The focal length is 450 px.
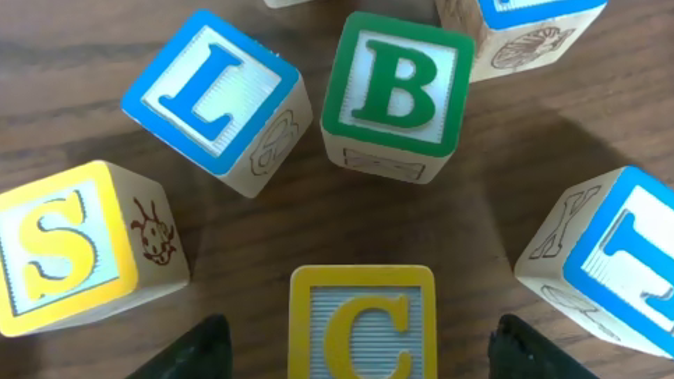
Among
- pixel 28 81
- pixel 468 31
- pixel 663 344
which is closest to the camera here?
pixel 663 344

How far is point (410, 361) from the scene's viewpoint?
88 millimetres

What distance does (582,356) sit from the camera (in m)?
0.116

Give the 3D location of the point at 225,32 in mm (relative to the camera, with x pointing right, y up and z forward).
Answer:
(-25, 36, 103)

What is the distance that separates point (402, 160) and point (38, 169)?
0.103 meters

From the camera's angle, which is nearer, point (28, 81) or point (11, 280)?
point (11, 280)

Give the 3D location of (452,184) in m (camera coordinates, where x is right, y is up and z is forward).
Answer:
(0.032, 0.001, 0.125)

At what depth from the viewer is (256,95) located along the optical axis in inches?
3.95

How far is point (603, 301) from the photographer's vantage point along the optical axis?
0.089 metres

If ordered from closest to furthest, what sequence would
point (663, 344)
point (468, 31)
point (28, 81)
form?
point (663, 344)
point (468, 31)
point (28, 81)

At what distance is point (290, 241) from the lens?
0.124 metres

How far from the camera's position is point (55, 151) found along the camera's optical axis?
0.433 feet

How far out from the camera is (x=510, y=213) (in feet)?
0.404

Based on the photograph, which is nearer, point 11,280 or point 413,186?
point 11,280

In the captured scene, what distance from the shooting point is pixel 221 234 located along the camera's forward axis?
12.6 centimetres

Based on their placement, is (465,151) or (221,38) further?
(465,151)

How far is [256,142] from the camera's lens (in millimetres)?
101

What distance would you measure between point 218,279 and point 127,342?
28 millimetres

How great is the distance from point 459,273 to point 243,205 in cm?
6.2

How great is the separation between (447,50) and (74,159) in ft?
0.349

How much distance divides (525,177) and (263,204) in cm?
7.4

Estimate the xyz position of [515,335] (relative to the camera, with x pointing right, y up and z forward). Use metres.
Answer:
(0.033, -0.027, 0.082)
